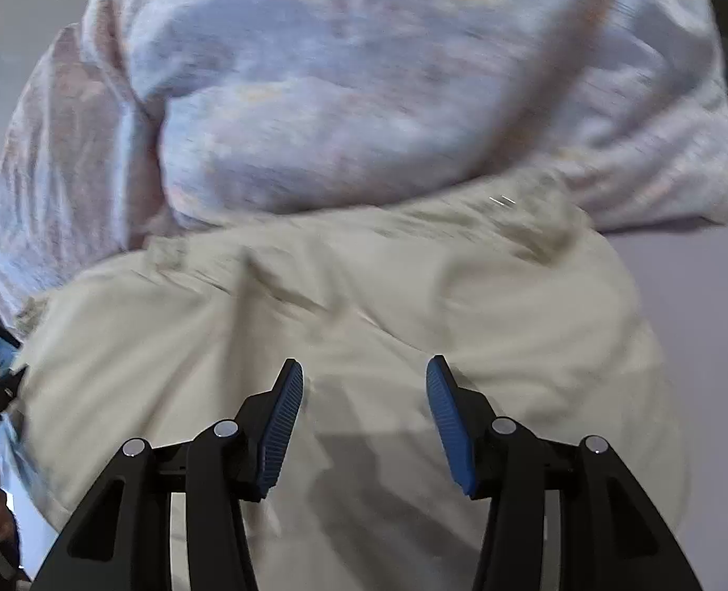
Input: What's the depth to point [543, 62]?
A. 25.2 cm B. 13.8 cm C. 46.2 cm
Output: B
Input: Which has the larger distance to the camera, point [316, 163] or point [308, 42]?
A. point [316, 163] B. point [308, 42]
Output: A
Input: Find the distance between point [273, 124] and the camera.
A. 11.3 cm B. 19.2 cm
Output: B
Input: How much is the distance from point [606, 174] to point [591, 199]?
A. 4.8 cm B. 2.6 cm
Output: B
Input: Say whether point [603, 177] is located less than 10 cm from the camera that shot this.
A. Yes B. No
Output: B
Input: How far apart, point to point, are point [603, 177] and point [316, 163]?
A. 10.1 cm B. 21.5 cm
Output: B
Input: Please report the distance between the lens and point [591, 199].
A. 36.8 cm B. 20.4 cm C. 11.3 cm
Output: B
